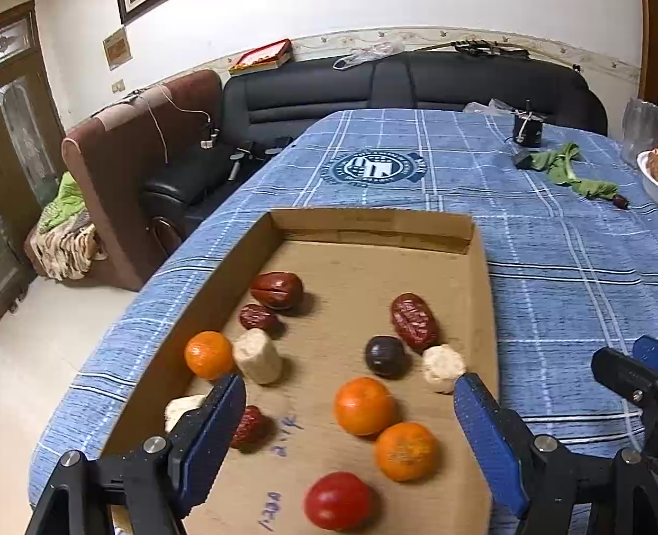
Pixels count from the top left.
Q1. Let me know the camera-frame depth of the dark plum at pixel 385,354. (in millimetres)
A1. 191 millimetres.

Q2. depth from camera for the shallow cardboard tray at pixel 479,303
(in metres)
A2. 0.21 metres.

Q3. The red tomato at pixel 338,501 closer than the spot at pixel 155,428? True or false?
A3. True.

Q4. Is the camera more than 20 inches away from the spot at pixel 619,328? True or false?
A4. False.

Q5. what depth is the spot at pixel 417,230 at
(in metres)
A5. 0.29 metres.

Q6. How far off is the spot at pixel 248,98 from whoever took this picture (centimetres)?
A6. 145 centimetres.

